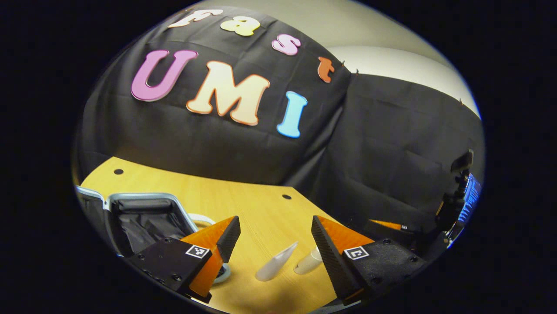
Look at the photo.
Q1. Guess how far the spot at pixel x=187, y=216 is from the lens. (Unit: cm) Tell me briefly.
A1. It's 24.6 cm away.

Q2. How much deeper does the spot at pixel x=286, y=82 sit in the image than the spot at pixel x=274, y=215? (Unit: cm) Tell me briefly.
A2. It's 15.3 cm deeper.

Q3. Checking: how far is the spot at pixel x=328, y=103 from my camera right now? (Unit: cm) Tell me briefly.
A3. About 84.1 cm from the camera.

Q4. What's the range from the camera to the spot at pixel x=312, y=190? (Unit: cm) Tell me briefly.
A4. About 108.0 cm.

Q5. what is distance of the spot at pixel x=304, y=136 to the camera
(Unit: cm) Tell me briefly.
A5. The depth is 83.5 cm.

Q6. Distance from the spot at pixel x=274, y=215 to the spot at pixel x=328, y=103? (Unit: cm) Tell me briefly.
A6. 84.3 cm or so.

